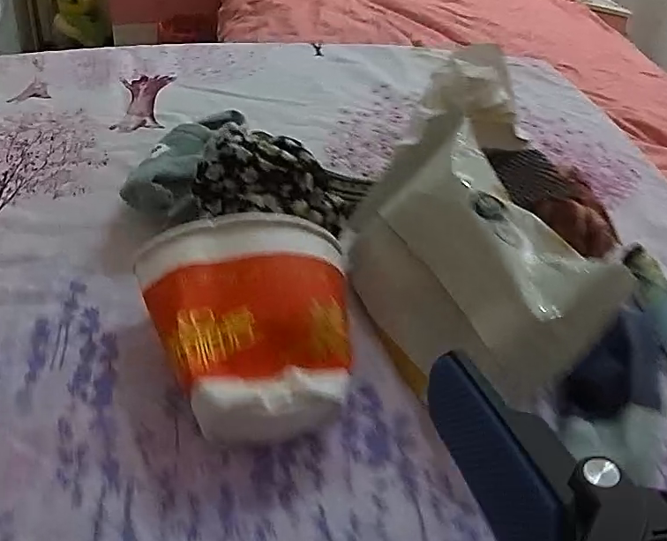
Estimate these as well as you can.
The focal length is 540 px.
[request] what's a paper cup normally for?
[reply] holding food or drink
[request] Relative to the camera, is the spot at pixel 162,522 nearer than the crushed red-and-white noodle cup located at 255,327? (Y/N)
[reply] Y.
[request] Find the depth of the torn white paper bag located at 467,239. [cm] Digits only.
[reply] 22
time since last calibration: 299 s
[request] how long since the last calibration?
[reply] 299 s
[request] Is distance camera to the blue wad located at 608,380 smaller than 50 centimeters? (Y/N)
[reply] Y.
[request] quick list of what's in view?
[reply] paper cup, white bag, bundled fabrics, printed sheet, gripper finger
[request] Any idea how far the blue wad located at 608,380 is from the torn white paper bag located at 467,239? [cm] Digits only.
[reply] 9
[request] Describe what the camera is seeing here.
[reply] A gripper is over a flat surface covered with a tree-and-flower print sheet, with a container, a crumpled bag and several bunched-up cloths on it.
